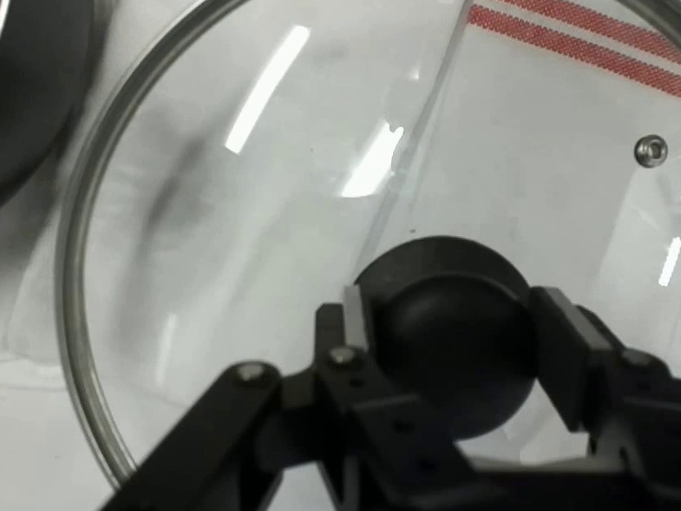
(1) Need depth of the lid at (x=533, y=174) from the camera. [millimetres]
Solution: 292
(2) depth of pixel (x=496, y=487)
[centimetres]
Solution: 8.2
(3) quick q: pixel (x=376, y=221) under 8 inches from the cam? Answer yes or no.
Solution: No.
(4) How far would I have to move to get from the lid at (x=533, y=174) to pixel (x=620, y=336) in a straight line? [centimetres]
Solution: 9.3
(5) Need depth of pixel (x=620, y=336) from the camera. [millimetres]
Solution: 301
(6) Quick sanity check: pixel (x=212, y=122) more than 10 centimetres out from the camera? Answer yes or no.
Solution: Yes.
